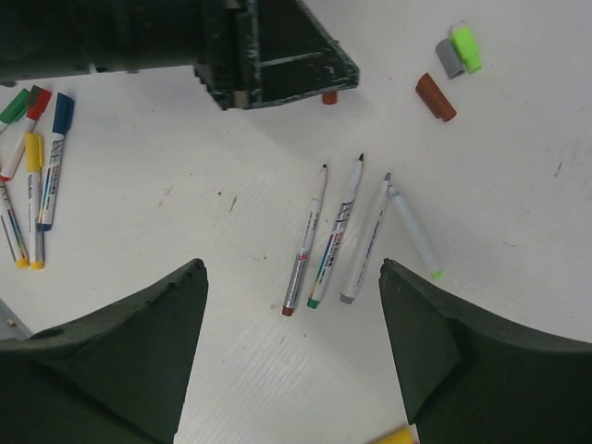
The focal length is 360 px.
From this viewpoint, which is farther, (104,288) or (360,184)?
(104,288)

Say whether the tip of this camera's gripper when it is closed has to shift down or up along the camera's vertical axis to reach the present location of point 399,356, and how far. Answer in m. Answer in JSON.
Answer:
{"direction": "down", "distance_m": 0.028}

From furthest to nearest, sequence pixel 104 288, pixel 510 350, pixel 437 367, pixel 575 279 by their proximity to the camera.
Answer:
pixel 104 288 → pixel 575 279 → pixel 437 367 → pixel 510 350

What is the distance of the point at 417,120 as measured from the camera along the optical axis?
29.8 centimetres

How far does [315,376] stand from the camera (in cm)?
30.1

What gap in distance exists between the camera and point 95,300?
1.143 ft

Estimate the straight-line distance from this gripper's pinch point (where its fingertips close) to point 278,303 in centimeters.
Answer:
17.1

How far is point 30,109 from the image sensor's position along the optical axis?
0.369 meters

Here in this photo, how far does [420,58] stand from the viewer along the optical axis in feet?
0.987

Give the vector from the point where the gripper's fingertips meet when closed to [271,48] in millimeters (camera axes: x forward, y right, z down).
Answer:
(53, -13, -117)

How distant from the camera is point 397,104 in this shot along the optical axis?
30.2 centimetres

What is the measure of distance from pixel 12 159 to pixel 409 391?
1.442 ft

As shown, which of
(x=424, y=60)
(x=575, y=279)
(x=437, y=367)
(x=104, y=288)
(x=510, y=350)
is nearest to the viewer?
(x=510, y=350)

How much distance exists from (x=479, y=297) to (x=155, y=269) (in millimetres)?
282

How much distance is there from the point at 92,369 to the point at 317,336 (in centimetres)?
25.3

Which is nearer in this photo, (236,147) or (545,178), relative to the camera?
(545,178)

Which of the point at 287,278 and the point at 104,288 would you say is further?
the point at 104,288

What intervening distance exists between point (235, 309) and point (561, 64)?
0.332 m

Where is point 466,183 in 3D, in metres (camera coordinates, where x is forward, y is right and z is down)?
(0.287, 0.136, -0.033)

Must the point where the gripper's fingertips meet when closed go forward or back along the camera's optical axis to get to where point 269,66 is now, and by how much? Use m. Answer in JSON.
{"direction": "forward", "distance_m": 0.058}

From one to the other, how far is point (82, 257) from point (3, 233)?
0.103 m

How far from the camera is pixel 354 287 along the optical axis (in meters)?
0.290

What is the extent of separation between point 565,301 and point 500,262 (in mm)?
52

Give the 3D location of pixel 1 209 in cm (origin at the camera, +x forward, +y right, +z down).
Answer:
(37.0, -30.8, -1.6)

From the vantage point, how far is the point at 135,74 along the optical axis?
1.170ft

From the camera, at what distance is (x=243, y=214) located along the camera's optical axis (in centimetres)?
32.3

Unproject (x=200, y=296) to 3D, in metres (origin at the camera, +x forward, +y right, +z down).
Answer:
(0.139, -0.038, 0.028)
